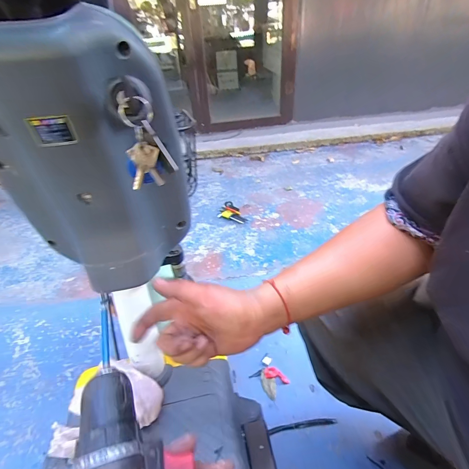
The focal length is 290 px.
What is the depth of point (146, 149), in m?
0.25
